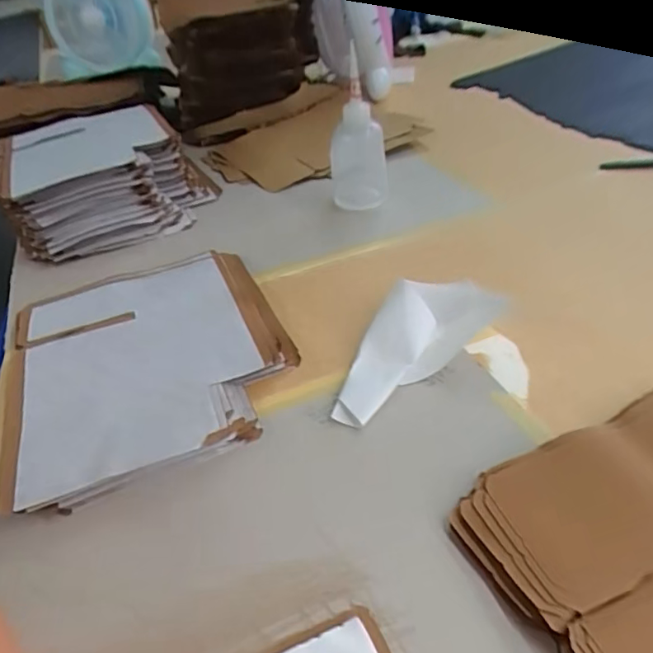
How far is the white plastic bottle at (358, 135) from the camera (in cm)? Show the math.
Opposite edges: (350, 40), (365, 210)
Real size ≈ 20.8 cm
Apparent size = √((365 - 350)² + (210 - 40)²) = 171 px
Focal length ≈ 520 px
Depth = focal length × real size / apparent size = 520 × 20.8 / 171 = 63.3 cm
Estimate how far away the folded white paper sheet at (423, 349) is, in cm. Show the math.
Opposite edges: (331, 419), (476, 284)
Real size ≈ 16.2 cm
Apparent size = √((476 - 331)² + (419 - 284)²) = 198 px
Depth = focal length × real size / apparent size = 520 × 16.2 / 198 = 42.5 cm
